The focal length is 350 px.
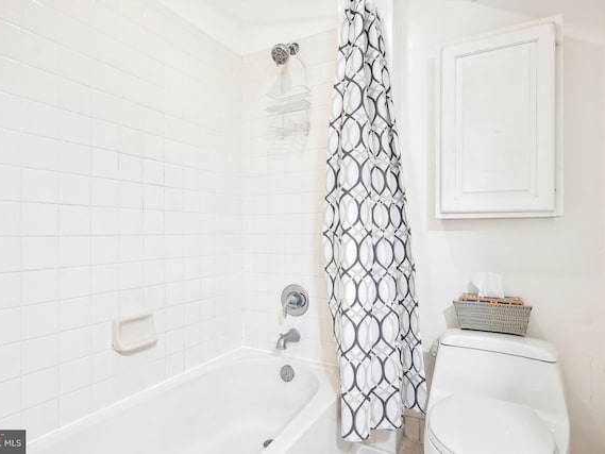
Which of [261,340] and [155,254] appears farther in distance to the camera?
[261,340]

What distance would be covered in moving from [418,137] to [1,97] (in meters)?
1.75

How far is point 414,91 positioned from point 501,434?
1.57m

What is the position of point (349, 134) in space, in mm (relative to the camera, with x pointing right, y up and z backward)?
(198, 393, -1508)

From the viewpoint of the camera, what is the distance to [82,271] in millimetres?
1266

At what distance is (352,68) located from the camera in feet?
5.06

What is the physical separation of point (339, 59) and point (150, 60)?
0.84 m

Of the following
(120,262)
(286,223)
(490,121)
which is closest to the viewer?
(120,262)

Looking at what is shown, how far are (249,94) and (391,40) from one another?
86 cm

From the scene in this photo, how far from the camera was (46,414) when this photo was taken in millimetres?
1163

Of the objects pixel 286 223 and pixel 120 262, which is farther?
pixel 286 223

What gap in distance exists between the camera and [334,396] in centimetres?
157

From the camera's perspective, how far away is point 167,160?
5.31 ft

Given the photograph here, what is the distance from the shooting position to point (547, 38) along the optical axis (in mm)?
1557

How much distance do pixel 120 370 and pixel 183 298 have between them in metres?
0.41

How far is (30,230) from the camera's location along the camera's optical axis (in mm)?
1120

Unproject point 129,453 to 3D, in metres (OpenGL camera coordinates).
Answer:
(-0.67, -0.87, -1.35)

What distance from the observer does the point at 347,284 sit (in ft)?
4.79

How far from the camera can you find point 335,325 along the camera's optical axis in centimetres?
160

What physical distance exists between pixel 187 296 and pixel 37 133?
930 millimetres

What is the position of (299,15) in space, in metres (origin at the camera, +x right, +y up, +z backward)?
(-0.02, 1.20, -2.01)

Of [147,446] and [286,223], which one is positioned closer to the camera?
[147,446]

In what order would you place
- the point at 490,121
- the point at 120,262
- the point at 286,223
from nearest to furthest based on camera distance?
the point at 120,262 < the point at 490,121 < the point at 286,223
